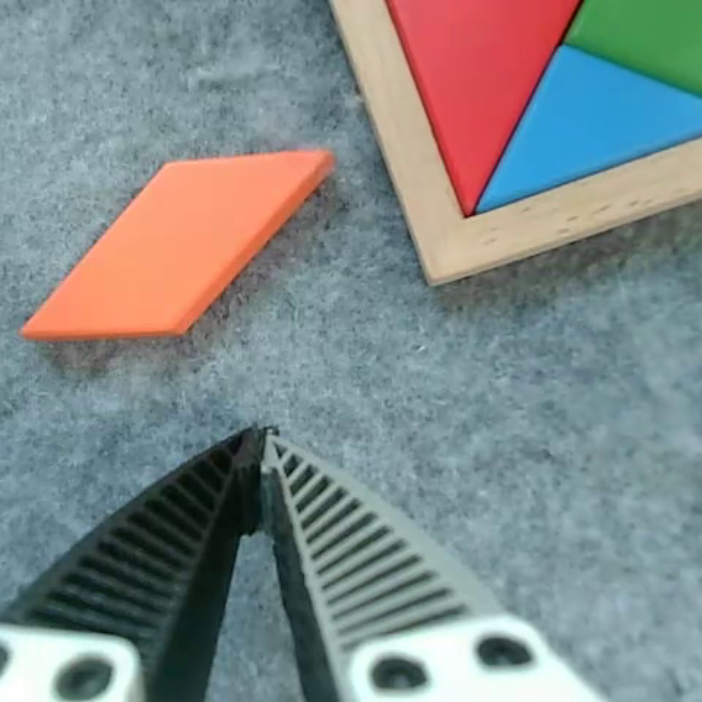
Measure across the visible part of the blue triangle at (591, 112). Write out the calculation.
True span ≈ 2.3 cm
Endpoints: (569, 48), (610, 165)
Apparent span = √((610 − 569)² + (165 − 48)²) = 124 px
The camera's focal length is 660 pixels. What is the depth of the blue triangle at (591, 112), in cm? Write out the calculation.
Distance from the camera = focal length × true span / apparent span = 660 × 2.3 / 124 = 12.2 cm
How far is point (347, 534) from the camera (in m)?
0.096
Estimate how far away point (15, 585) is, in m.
0.144
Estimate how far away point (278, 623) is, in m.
0.131
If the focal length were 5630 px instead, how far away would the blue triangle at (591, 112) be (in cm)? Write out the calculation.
Distance from the camera = focal length × true span / apparent span = 5630 × 2.3 / 124 = 104.4 cm
